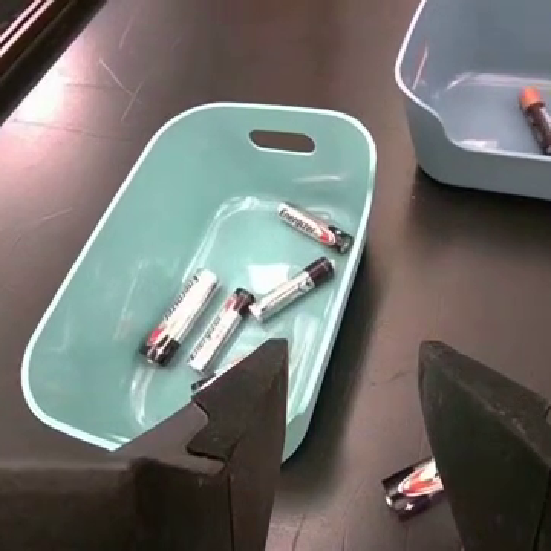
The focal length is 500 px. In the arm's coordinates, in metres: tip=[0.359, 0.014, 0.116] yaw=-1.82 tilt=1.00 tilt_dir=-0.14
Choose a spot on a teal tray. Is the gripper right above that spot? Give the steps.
Teal tray: at (190, 221)
Going straight down, the gripper lands at: (381, 481)
Offset right in the picture ≈ -0.081 m
Offset up in the picture ≈ 0.121 m
Picture right, in the arm's axes = (cos(yaw), sin(yaw)) = (cos(-1.82), sin(-1.82)) = (-0.247, -0.969)
Picture up, in the arm's axes = (-sin(yaw), cos(yaw)) = (0.969, -0.247)
Move = offset right × picture right + offset up × picture up = -0.081 × (-0.247, -0.969) + 0.121 × (0.969, -0.247) = (0.137, 0.049) m
New position = tip + move = (0.359, 0.014) + (0.137, 0.049) = (0.496, 0.063) m
Length of the move = √(0.137² + 0.049²) = 0.145 m
Lined up (within 0.02 m)? 0.145 ≥ 0.02, so no
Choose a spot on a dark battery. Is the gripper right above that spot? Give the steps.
Dark battery: at (412, 487)
Going straight down, the gripper lands at: (381, 481)
Offset right in the picture ≈ 0.011 m
Offset up in the picture ≈ -0.003 m
Picture right, in the arm's axes = (cos(yaw), sin(yaw)) = (cos(-1.82), sin(-1.82)) = (-0.247, -0.969)
Picture up, in the arm's axes = (-sin(yaw), cos(yaw)) = (0.969, -0.247)
Move = offset right × picture right + offset up × picture up = 0.011 × (-0.247, -0.969) + (-0.003) × (0.969, -0.247) = (-0.006, -0.010) m
New position = tip + move = (0.359, 0.014) + (-0.006, -0.010) = (0.353, 0.004) m
Length of the move = √((-0.006)² + (-0.010)²) = 0.012 m
Lined up (within 0.02 m)? 0.012 < 0.02, so yes
